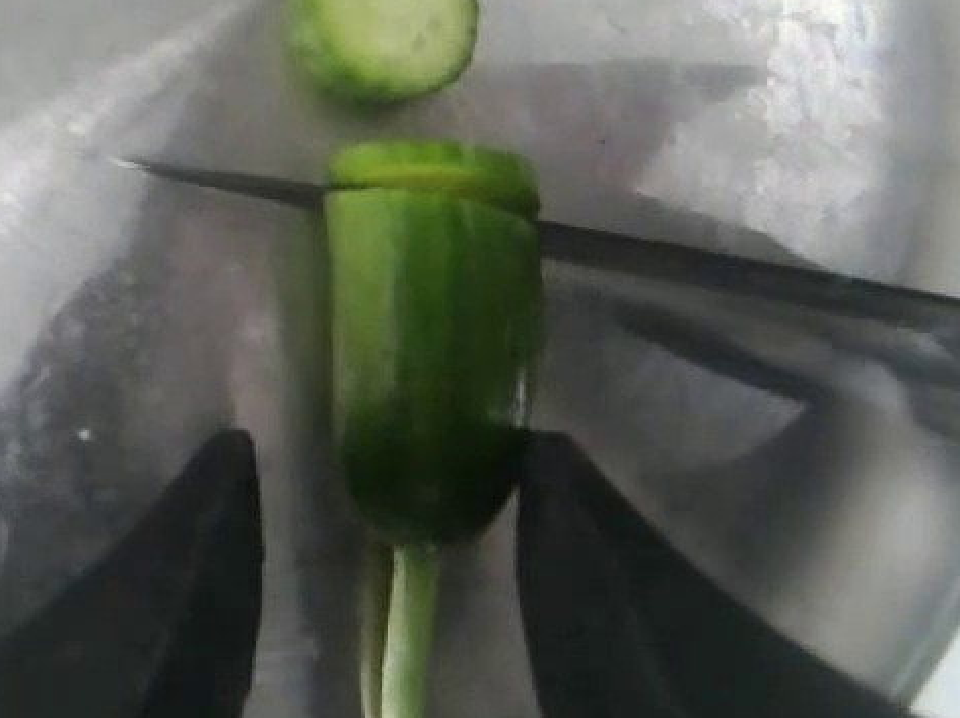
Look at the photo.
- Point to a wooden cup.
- not in view
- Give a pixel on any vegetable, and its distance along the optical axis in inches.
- [427, 364], 4.2 inches
